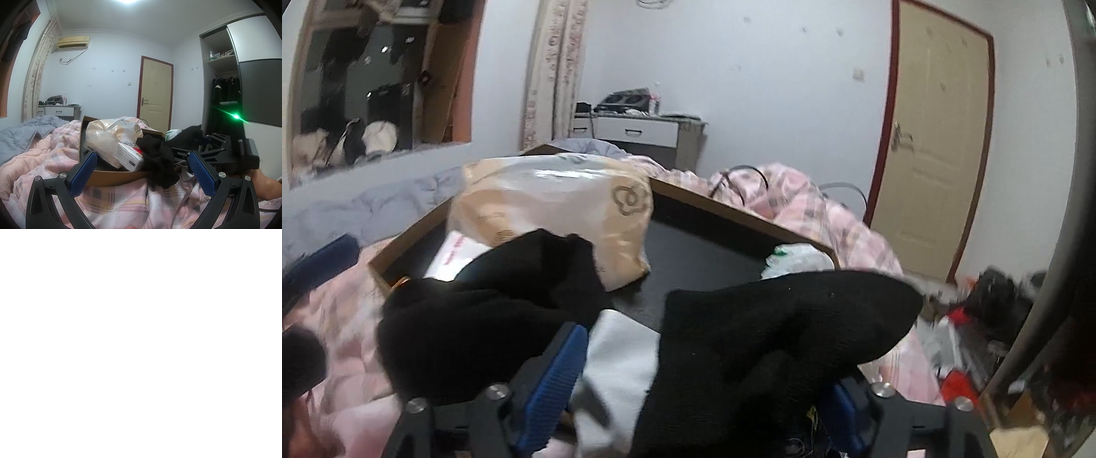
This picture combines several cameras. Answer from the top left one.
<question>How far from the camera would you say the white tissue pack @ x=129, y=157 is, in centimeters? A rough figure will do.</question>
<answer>15 centimeters.</answer>
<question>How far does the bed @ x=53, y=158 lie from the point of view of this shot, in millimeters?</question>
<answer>136 millimeters.</answer>
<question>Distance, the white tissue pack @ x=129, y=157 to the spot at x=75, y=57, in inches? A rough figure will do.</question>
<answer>99 inches.</answer>
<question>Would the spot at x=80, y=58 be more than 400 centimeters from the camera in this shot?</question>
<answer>No.</answer>
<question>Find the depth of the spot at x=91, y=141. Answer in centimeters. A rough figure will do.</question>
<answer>17 centimeters.</answer>
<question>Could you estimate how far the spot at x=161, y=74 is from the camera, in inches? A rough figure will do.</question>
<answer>98 inches.</answer>
